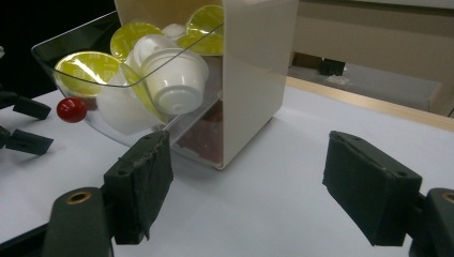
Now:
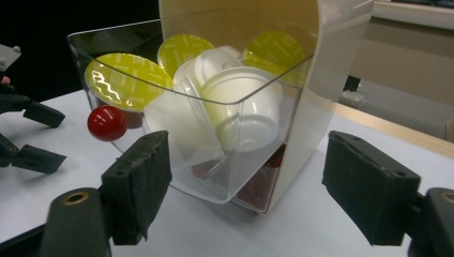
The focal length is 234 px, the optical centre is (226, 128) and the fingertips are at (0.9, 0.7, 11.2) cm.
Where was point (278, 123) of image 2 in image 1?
[203, 89]
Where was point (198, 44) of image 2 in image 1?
[143, 29]
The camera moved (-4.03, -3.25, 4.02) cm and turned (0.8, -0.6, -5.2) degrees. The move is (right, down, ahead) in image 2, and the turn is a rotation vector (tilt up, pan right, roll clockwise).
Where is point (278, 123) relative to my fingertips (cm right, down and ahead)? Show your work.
In image 1: (203, 89)
Lens distortion: small
Without the rotation = (203, 89) rotated by (-0.8, 0.6, 5.2) degrees = (209, 91)
Disparity in x = 209 − 278 = -69 px
Pixels from centre = 209 − 226 = -17 px
Depth = (focal length × move right − pixels from centre × move ahead) / disparity = (234 × (-4.03) − (-17) × 4.02) / (-69) = (-943.02 − (-68.34)) / (-69) = -874.68 / (-69) = 12.7 cm
Right of the camera = (x − centre x) × depth / focal length = (278 − 226) × 12.7 / 234 = 2.8 cm
Down from the camera = (y − centre y) × depth / focal length = (123 − 128) × 12.7 / 234 = -0.3 cm
From the fingertips = (right, down, depth) − fingertips = (2.8, -0.3, 12.7) − (0.9, 0.7, 11.2) = (1.9, -1.0, 1.5) cm
Between the fingers? no
